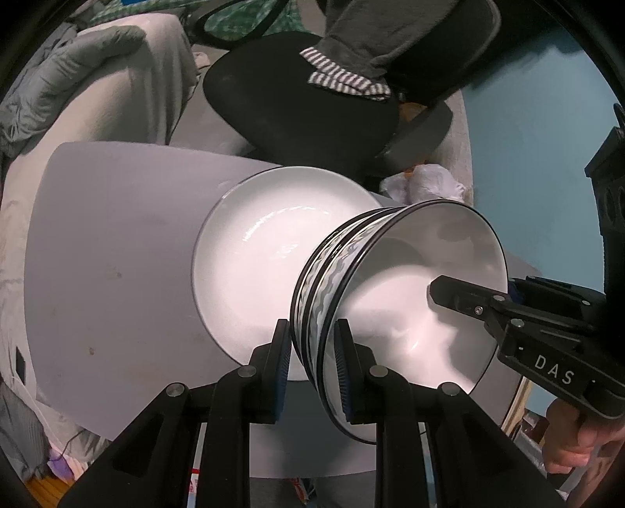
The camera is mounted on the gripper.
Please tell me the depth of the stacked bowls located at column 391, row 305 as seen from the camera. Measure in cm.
14.4

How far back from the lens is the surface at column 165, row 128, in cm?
70.8

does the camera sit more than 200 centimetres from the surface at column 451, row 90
No

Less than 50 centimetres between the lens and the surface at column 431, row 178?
No

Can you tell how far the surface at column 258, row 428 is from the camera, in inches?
8.5

